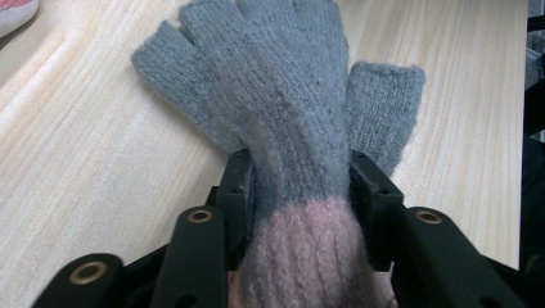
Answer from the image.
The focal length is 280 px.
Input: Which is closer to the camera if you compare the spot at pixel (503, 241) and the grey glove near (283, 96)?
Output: the grey glove near (283, 96)
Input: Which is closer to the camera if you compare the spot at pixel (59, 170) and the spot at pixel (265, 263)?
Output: the spot at pixel (265, 263)
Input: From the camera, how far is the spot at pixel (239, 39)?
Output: around 97mm
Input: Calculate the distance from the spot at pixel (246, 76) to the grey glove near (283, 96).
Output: around 15mm
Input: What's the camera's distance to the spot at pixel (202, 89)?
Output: around 98mm
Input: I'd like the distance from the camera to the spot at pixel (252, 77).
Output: around 91mm
